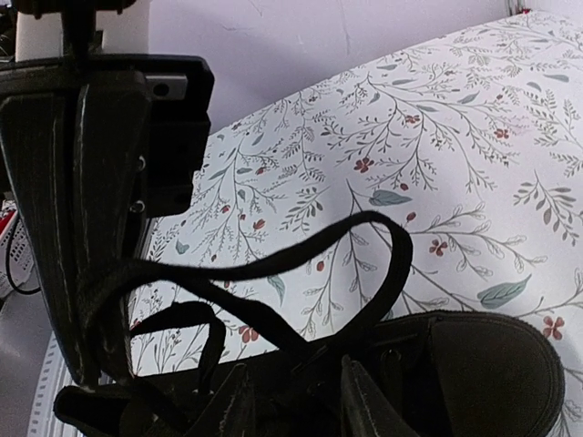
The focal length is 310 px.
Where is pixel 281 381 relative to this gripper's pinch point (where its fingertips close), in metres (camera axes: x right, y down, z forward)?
(-0.006, 0.017, 0.026)

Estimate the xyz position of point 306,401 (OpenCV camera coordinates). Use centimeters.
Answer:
(0.5, 7.2, 10.8)

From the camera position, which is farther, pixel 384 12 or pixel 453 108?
pixel 384 12

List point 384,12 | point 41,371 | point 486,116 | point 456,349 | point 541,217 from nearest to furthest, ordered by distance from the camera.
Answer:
point 456,349 < point 541,217 < point 486,116 < point 41,371 < point 384,12

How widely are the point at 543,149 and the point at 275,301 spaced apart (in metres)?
0.234

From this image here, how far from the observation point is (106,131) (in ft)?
0.227

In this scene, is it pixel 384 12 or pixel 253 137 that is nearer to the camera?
pixel 253 137

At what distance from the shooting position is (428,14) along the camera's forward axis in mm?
428

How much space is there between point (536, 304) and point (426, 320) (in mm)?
72

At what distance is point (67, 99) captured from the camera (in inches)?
2.68

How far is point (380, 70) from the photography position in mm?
380

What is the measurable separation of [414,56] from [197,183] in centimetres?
34.1

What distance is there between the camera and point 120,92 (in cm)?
7.4

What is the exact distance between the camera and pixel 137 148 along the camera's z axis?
0.074 metres

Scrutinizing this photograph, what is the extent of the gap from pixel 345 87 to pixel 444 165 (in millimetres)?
214

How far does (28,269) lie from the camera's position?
1.604ft

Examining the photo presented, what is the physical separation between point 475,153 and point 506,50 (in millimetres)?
224

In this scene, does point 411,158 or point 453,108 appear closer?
point 411,158

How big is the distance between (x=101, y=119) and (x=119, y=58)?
3.4cm

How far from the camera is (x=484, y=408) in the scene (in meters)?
0.081

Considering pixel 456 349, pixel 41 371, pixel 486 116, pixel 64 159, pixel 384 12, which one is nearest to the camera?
pixel 64 159

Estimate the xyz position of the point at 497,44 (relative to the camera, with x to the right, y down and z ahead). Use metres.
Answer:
(0.278, -0.234, 0.312)

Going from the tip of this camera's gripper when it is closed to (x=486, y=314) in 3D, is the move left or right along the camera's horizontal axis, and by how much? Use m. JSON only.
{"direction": "right", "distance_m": 0.080}

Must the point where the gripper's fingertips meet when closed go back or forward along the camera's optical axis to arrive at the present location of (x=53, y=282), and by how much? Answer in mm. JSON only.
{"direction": "back", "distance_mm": 40}

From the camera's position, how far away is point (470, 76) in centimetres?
28.5

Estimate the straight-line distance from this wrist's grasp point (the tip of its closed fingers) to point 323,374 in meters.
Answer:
0.029

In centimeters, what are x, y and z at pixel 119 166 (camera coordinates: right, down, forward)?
(-4.4, -1.3, 7.0)
